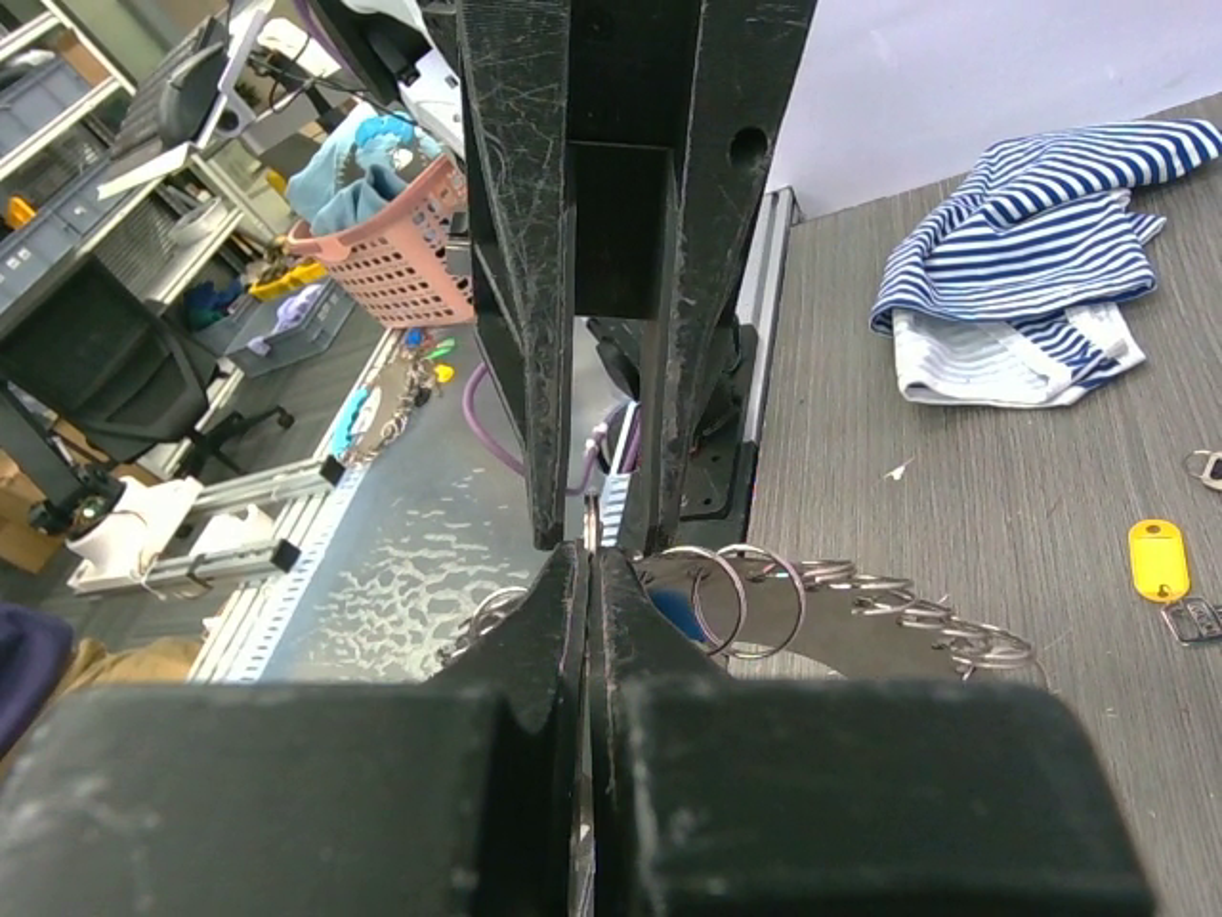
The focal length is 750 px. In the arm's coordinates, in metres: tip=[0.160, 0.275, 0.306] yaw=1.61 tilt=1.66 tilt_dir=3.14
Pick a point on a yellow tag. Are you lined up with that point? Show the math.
Yellow tag: at (1156, 543)
Spot straight below the gripper: below the picture
Gap right in the picture ≈ 0.177 m
Gap up in the picture ≈ 0.148 m
Picture right, in the arm's axes = (cos(yaw), sin(yaw)) = (cos(1.61), sin(1.61)) = (-0.039, 0.999)
Picture up, in the arm's axes = (-sin(yaw), cos(yaw)) = (-0.999, -0.039)
Move = gap right × picture right + gap up × picture up = 0.177 × (-0.039, 0.999) + 0.148 × (-0.999, -0.039) = (-0.155, 0.171) m
Target = tip + move = (0.160, 0.275) + (-0.155, 0.171) = (0.005, 0.446) m
Length of the move = √((-0.155)² + 0.171²) = 0.231 m
Lined up (within 0.02 m)? 0.231 ≥ 0.02, so no
